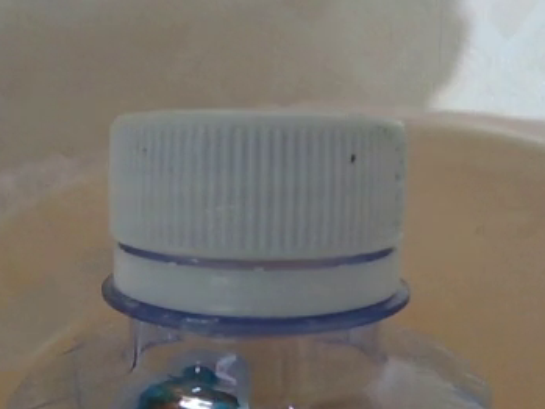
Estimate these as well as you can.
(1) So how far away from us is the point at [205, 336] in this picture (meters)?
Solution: ~0.079 m.
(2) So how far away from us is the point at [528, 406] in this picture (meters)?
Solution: ~0.213 m.
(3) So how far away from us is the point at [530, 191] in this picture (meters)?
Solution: ~0.177 m.
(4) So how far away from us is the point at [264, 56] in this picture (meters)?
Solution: ~0.272 m.
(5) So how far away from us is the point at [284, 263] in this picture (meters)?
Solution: ~0.076 m.
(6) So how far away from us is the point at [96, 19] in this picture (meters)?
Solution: ~0.240 m.
